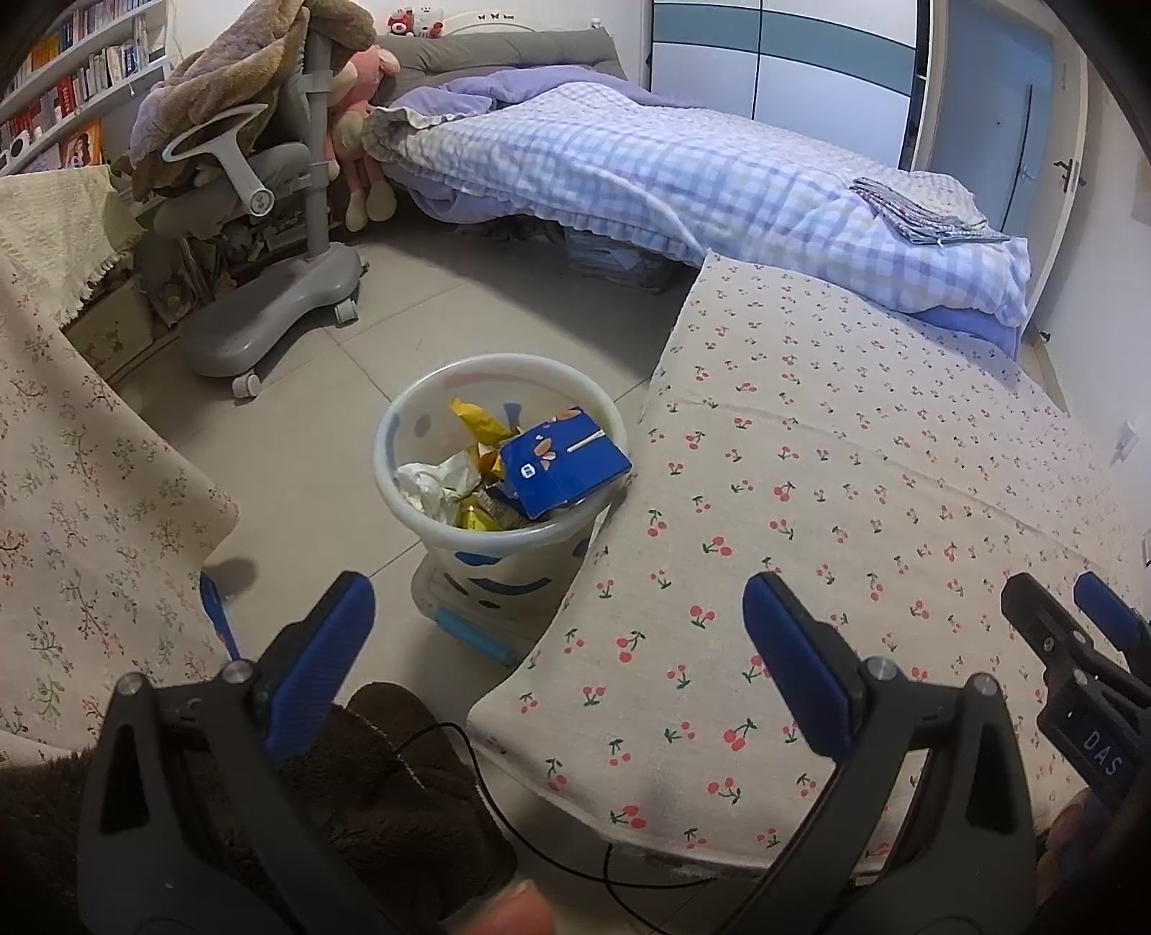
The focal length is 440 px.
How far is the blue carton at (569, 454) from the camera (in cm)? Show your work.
True span ≈ 7.2 cm
Opposite edges: (512, 488), (605, 434)
Span in the image = sqrt((605 - 512)^2 + (488 - 434)^2) = 108 px
Distance = focal length * true span / span in the image = 440 * 7.2 / 108 = 29.3 cm
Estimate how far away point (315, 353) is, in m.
0.92
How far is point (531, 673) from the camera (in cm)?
21.3
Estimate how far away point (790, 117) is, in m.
1.64
